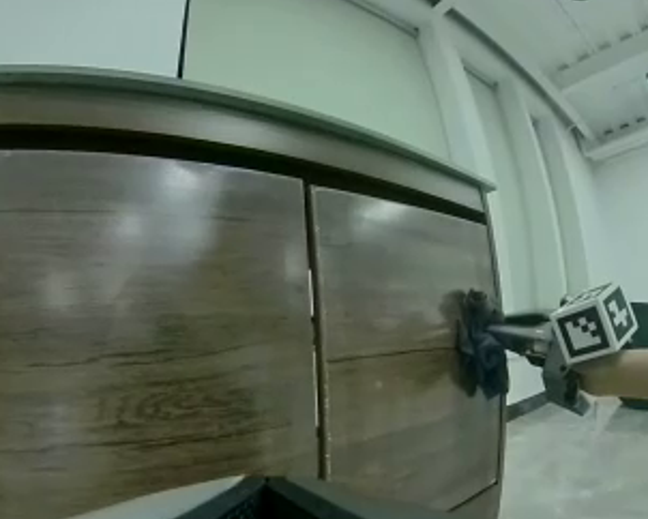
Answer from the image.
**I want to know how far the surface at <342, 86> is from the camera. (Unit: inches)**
59 in

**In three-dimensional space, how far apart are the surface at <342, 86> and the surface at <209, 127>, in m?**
1.39 m

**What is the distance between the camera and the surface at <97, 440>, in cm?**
19 cm

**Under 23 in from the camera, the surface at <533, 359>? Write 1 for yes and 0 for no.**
1

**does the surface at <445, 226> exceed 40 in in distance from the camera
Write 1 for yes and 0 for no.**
0

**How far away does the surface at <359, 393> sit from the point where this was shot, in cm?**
35 cm

